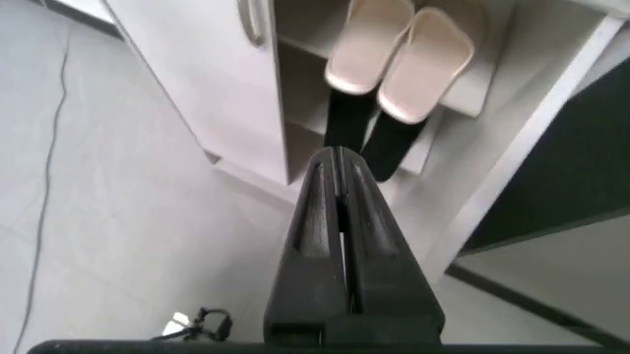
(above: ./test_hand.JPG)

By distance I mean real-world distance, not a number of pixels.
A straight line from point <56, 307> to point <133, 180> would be 42.7 cm long.
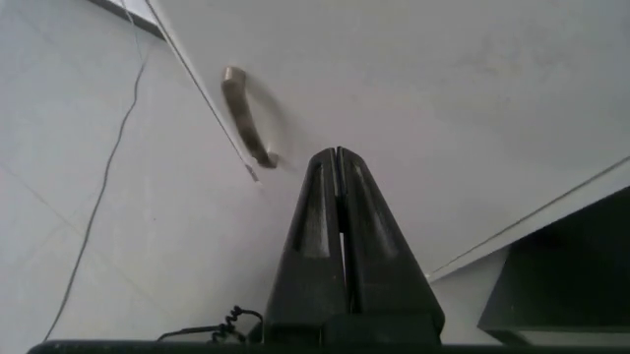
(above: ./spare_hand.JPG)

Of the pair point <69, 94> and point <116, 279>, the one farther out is point <69, 94>.
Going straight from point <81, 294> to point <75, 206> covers 29.5 cm.
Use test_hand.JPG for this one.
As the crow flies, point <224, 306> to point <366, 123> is 68.0 cm.
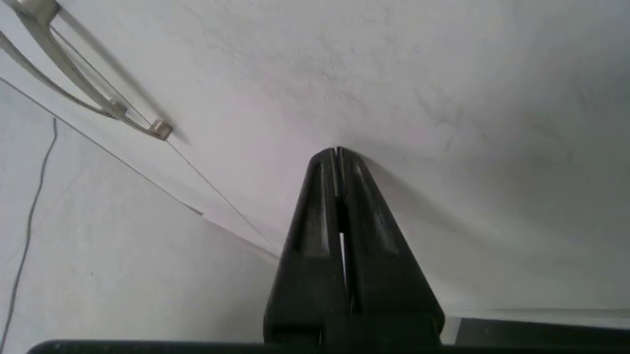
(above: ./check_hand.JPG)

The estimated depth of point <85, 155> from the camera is 98.8 cm.
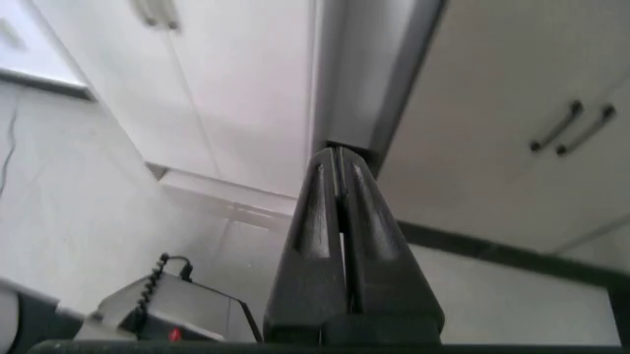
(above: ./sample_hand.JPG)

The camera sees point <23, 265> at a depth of 98.9 cm.
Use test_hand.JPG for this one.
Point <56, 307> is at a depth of 93.6 cm.
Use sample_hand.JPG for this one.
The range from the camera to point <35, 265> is 98.9 cm.
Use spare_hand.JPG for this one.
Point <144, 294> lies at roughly 92.5 cm from the camera.
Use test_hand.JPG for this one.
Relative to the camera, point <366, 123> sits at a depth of 63.7 cm.
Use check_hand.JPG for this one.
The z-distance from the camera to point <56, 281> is 89.2 cm.
